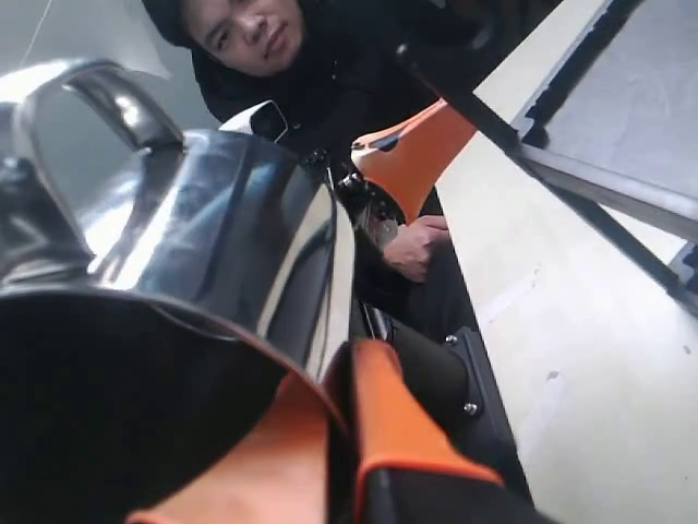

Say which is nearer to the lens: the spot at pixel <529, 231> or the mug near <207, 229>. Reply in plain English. The mug near <207, 229> is in front.
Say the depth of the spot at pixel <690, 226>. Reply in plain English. It's about 0.183 m away.
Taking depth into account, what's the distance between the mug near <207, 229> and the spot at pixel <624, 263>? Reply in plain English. It's about 0.403 m.
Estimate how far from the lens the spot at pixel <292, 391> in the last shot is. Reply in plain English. About 0.092 m.
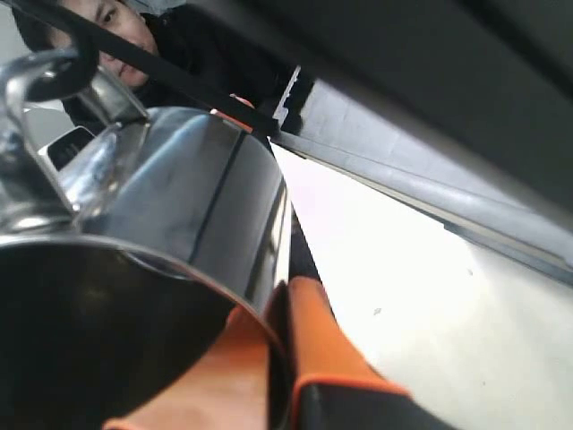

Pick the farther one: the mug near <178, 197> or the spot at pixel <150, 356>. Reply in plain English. That's the spot at pixel <150, 356>.
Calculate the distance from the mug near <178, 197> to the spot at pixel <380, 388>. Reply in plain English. Estimated: 0.055 m.
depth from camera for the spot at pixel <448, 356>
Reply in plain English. 0.322 m or so.
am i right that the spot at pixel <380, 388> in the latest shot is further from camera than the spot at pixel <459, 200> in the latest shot no
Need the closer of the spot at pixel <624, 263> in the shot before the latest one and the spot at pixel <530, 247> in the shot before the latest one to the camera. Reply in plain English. The spot at pixel <624, 263> in the shot before the latest one is closer to the camera.
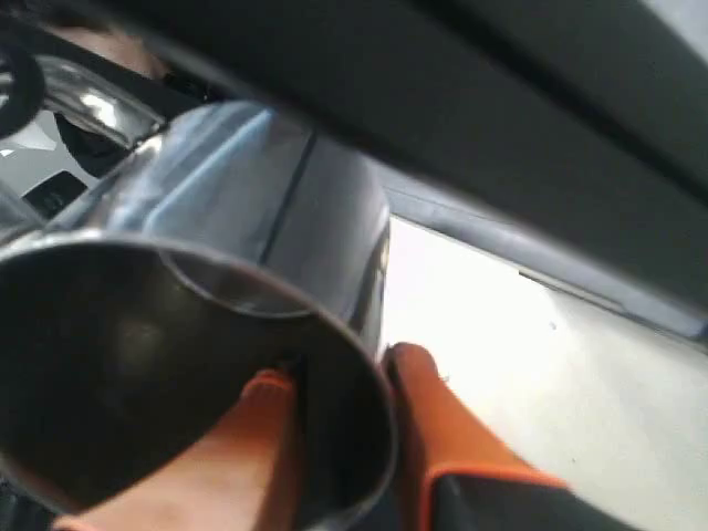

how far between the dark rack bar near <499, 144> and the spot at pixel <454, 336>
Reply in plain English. That's roughly 0.379 m.
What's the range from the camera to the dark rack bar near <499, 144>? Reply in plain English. I'd say 0.049 m.
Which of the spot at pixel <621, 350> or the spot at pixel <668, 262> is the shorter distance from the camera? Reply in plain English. I'd say the spot at pixel <668, 262>.
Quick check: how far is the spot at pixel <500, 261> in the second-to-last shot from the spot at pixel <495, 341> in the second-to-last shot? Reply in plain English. 0.055 m
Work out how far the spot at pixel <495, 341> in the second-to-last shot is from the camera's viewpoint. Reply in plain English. 0.295 m from the camera.
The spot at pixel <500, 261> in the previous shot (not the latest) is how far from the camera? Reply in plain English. I'd estimate 0.314 m.
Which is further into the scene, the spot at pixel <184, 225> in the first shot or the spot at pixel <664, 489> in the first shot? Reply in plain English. It's the spot at pixel <664, 489> in the first shot.
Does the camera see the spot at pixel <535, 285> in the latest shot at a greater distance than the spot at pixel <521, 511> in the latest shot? yes
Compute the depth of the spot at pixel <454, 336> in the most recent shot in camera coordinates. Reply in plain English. About 0.414 m.
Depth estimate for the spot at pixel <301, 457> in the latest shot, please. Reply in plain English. Around 0.107 m.
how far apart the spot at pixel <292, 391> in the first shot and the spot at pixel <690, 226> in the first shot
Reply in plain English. They're about 0.158 m apart.
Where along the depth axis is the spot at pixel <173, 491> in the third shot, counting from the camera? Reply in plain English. About 0.065 m from the camera.
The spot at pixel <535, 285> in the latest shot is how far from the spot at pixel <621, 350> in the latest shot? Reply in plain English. It comes to 0.077 m.
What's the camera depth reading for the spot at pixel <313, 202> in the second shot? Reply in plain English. 0.577 m, roughly.
